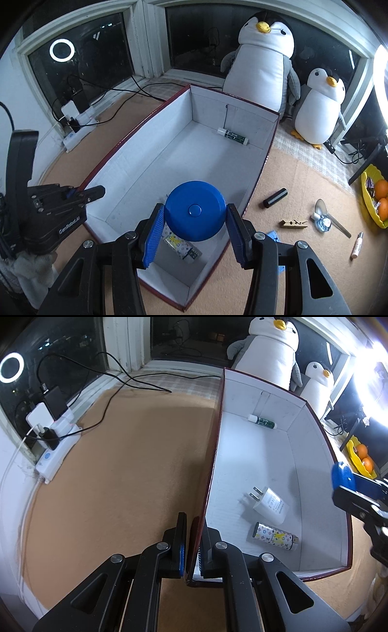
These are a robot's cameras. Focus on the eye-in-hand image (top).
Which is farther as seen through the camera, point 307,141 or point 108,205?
point 307,141

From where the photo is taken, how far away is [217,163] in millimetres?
293

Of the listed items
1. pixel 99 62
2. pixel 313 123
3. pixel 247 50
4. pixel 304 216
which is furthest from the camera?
pixel 99 62

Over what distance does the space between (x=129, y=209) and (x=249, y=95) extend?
1.156 ft

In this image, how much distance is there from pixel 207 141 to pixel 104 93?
447mm

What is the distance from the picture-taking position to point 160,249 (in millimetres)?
209

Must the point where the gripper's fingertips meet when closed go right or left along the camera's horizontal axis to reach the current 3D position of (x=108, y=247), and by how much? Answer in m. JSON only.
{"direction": "left", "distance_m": 0.051}

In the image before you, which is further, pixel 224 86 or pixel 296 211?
pixel 224 86

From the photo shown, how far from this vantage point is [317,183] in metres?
0.261

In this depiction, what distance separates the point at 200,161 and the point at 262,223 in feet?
0.547

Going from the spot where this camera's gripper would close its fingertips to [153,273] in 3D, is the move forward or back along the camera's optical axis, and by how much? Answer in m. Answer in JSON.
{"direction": "forward", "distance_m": 0.020}

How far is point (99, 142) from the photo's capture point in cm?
34.0

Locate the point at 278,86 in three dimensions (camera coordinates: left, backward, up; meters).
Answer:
(-0.193, -0.268, 0.188)

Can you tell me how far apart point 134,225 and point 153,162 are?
0.432 ft

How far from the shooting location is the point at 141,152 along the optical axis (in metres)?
0.254

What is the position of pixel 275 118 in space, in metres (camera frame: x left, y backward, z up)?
(-0.146, -0.232, 0.091)

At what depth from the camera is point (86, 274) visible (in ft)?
0.133

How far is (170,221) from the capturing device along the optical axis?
0.360 feet

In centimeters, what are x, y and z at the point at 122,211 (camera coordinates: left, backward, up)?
(13.3, -24.2, -7.9)

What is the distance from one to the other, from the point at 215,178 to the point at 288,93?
11.55 inches

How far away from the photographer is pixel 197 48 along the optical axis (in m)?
0.413

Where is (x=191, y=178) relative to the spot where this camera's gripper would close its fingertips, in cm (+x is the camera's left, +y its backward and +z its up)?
(0.6, -14.8, 1.9)

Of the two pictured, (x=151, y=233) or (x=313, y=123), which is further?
(x=313, y=123)

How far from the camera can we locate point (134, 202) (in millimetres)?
252

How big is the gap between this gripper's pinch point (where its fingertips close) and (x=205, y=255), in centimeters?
12.4

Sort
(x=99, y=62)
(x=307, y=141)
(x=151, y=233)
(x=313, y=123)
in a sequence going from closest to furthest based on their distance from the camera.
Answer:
1. (x=151, y=233)
2. (x=313, y=123)
3. (x=307, y=141)
4. (x=99, y=62)

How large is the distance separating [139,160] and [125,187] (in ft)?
0.182
